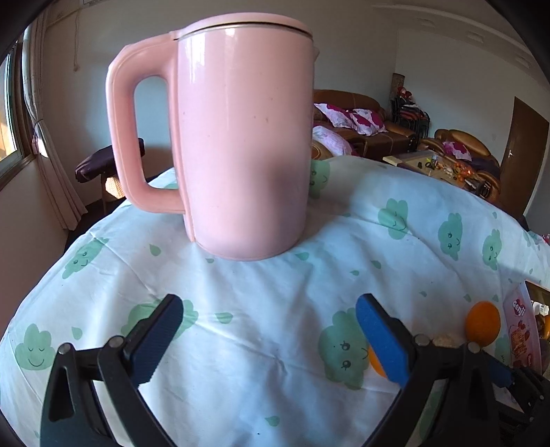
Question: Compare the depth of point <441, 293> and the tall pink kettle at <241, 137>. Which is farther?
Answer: Point <441, 293>, by depth.

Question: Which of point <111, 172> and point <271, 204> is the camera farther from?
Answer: It's point <111, 172>.

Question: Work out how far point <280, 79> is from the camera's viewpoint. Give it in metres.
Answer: Its depth is about 0.122 meters.

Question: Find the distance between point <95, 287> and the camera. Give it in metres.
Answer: Its depth is about 0.132 meters.

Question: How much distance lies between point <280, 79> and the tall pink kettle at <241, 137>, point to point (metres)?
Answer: Best guess: 0.050 meters.

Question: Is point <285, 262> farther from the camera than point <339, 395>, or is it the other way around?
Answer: The more distant is point <285, 262>.

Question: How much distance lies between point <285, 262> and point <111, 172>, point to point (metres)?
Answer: Around 1.595 meters.

